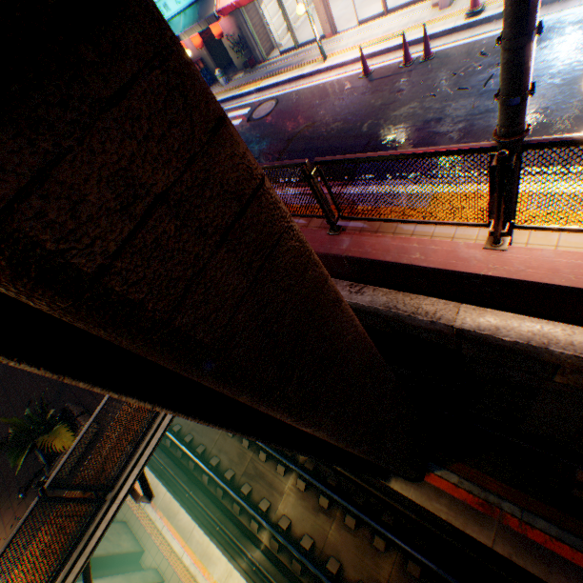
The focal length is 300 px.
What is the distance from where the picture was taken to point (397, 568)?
8721 millimetres

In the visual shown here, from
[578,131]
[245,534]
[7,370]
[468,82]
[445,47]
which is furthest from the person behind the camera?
[245,534]

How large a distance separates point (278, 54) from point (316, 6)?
3364 millimetres

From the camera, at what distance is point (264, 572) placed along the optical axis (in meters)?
9.75

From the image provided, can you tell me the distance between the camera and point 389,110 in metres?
8.49

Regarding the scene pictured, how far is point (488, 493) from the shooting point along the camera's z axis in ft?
25.6

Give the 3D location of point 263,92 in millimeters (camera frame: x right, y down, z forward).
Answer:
(-1266, -8835, 13670)

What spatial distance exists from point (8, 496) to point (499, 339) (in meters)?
10.2

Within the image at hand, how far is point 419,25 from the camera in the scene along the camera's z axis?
32.3 ft

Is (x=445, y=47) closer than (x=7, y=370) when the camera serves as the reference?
Yes

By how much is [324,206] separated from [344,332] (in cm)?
229

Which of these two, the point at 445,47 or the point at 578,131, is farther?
the point at 445,47

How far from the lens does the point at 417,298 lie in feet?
15.4

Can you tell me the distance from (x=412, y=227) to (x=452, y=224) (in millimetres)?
1735

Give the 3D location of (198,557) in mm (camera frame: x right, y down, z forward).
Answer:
(-3142, 8984, 10124)

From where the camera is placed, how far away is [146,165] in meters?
1.40

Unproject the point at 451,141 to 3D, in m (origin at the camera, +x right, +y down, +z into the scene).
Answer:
(3.50, -3.30, 6.79)

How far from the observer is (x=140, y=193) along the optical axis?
1.41 m

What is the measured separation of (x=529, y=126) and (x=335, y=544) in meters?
11.8

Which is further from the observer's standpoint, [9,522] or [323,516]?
[323,516]

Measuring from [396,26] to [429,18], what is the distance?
1174mm

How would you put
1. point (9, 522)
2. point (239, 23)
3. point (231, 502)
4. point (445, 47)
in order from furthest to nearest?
1. point (239, 23)
2. point (231, 502)
3. point (445, 47)
4. point (9, 522)

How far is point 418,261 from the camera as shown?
4.14 metres
